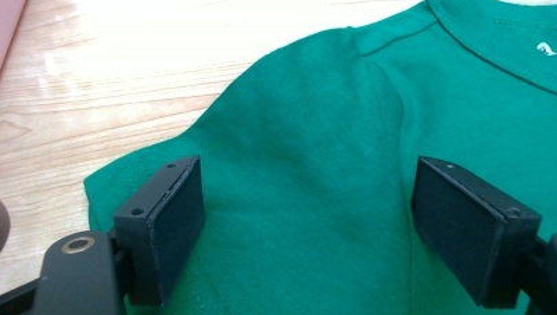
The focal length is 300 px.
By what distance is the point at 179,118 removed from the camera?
0.12m

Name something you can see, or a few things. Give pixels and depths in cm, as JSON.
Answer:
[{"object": "pink basket", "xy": [4, 32], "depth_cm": 14.0}]

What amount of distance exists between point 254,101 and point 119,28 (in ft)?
0.32

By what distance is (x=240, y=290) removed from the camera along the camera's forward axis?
0.258 ft

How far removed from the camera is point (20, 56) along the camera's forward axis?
0.467 ft

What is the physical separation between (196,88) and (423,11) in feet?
0.39

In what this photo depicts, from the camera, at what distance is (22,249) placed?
0.10 meters

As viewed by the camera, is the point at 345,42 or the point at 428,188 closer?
the point at 428,188

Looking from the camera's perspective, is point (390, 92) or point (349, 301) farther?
point (390, 92)

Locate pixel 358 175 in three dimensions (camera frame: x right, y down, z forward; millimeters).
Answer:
(25, 6, 93)

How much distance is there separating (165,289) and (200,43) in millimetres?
118

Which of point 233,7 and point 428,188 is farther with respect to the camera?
point 233,7

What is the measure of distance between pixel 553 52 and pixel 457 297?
0.421ft

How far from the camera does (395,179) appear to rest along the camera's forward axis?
94 millimetres

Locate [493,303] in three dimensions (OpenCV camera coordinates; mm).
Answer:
(45, 30, 62)

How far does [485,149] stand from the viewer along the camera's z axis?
0.10 metres

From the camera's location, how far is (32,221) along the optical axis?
4.05 inches

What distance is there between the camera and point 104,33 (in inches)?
5.92
